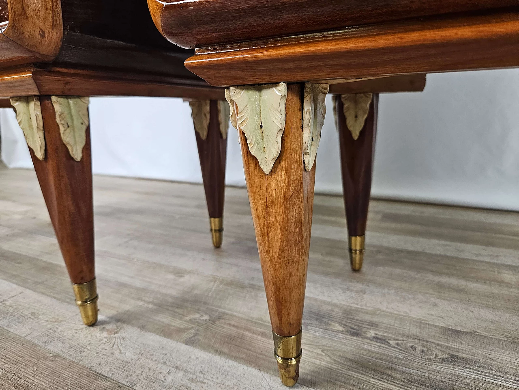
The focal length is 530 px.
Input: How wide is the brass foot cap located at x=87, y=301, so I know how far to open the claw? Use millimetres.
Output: About 26 millimeters
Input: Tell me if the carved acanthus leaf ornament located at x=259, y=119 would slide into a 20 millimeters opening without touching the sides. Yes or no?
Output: No
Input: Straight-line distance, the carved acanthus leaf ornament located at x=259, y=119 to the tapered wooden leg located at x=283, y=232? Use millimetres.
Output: About 92 millimeters
